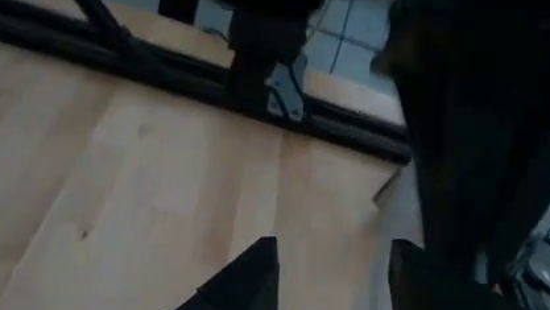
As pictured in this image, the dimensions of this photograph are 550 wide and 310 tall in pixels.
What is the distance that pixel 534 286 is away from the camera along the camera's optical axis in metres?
1.619

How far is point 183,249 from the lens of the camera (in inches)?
16.19

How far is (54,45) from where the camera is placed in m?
0.548

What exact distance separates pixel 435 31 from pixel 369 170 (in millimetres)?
509

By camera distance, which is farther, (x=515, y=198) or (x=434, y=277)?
(x=515, y=198)

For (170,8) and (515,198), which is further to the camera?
(170,8)

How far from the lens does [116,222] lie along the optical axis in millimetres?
409

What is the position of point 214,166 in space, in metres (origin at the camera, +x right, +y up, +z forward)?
(-0.070, -0.015, 0.506)

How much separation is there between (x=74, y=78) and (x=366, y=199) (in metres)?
0.393

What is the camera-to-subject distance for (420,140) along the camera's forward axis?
0.125 meters

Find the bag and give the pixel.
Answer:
(383, 231)

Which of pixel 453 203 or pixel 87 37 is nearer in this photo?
pixel 453 203

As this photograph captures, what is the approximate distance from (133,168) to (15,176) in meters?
0.109

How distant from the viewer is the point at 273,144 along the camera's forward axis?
56.9 centimetres

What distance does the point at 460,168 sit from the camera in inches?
4.14

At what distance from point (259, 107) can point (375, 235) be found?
0.229 m

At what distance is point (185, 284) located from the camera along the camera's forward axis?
386mm

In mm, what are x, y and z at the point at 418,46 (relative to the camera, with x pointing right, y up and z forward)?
(36, 27, 109)
